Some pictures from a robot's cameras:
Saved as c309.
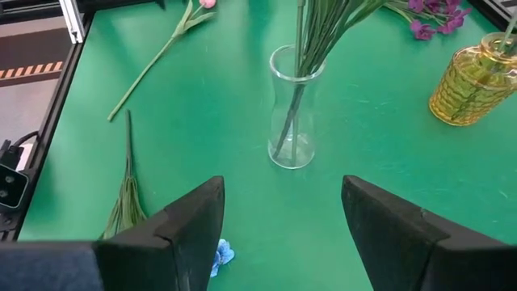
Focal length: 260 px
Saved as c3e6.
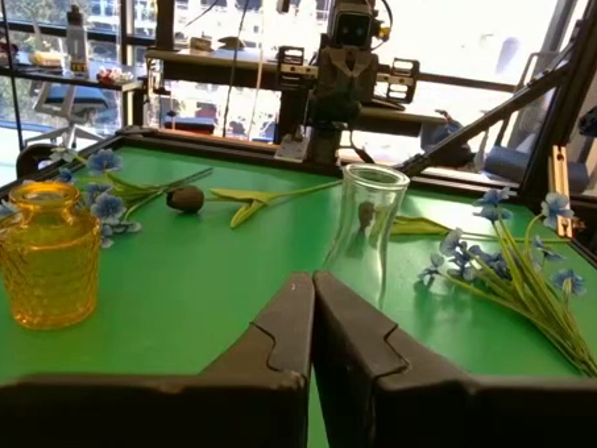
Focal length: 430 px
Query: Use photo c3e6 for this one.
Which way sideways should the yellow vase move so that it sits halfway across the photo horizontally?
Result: Right.
